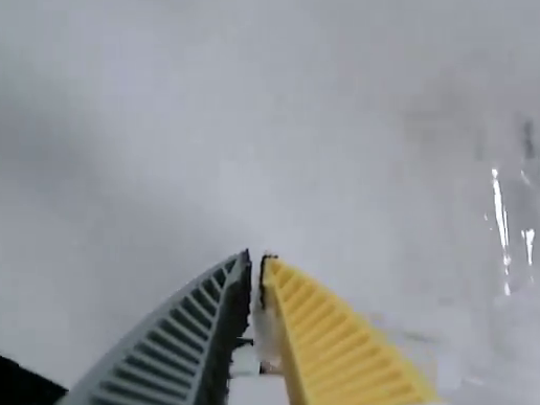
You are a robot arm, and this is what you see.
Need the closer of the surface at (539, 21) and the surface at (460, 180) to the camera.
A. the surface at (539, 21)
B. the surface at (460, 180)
A.
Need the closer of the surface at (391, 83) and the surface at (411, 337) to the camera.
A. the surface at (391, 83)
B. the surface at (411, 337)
A.
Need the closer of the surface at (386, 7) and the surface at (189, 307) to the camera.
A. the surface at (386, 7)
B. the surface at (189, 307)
B.
